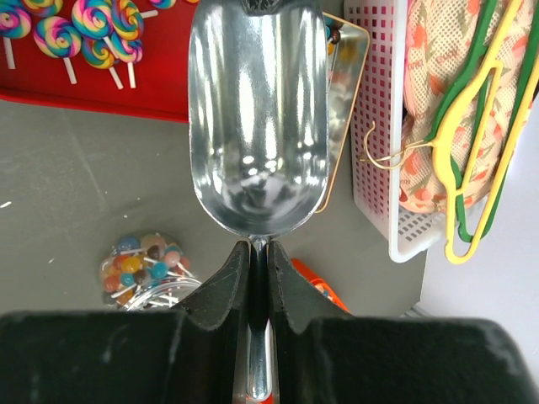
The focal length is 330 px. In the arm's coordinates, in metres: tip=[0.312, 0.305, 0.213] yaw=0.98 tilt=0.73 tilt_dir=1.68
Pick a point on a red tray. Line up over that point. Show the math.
Red tray: at (38, 82)
Spot straight below the gripper: (138, 151)
Error right in the picture ≈ -0.062 m
Error up in the picture ≈ 0.061 m
Picture right, in the arm's axes = (cos(yaw), sin(yaw)) = (cos(0.98), sin(0.98)) = (0.557, 0.830)
Picture up, in the arm's axes = (-sin(yaw), cos(yaw)) = (-0.830, 0.557)
Move = error right × picture right + error up × picture up = -0.062 × (0.557, 0.830) + 0.061 × (-0.830, 0.557) = (-0.085, -0.017) m
New position = tip + move = (0.312, 0.305) + (-0.085, -0.017) = (0.227, 0.288) m
Distance to move = √((-0.085)² + (-0.017)²) = 0.087 m
Lined up before moving (within 0.02 m)? 0.087 ≥ 0.02, so no
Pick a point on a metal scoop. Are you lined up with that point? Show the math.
Metal scoop: at (258, 80)
Spot straight below the gripper: (138, 151)
Error right in the picture ≈ -0.007 m, ignoring height (the point only appears right of the landing spot because of the viewpoint)
Error up in the picture ≈ 0.072 m
Picture right, in the arm's axes = (cos(yaw), sin(yaw)) = (cos(0.98), sin(0.98)) = (0.557, 0.830)
Picture up, in the arm's axes = (-sin(yaw), cos(yaw)) = (-0.830, 0.557)
Move = error right × picture right + error up × picture up = -0.007 × (0.557, 0.830) + 0.072 × (-0.830, 0.557) = (-0.064, 0.034) m
New position = tip + move = (0.312, 0.305) + (-0.064, 0.034) = (0.248, 0.339) m
Distance to move = √((-0.064)² + 0.034²) = 0.072 m
Lined up (within 0.02 m)? 0.072 ≥ 0.02, so no
